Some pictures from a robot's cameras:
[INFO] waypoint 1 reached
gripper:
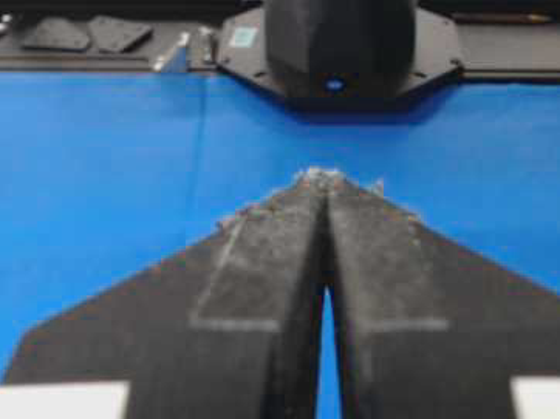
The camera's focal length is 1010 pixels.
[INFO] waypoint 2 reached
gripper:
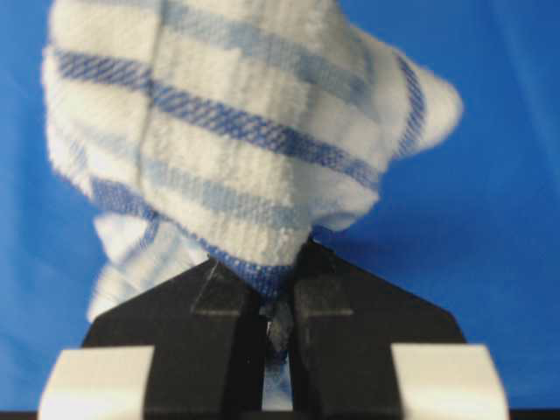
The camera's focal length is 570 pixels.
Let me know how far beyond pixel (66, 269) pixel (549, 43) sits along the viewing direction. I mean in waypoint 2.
About 5.0 centimeters further away.
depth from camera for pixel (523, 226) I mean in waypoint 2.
Roughly 28.5 centimeters.
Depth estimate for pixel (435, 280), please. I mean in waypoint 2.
I'd say 27.4 centimeters.
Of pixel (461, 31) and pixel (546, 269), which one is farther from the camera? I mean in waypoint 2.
Probably pixel (461, 31).
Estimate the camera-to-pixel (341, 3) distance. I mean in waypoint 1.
Depth: 76.0 centimeters.
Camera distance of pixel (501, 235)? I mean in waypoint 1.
Approximately 64.3 centimeters.
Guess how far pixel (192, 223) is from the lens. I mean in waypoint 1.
66.2 centimeters from the camera.
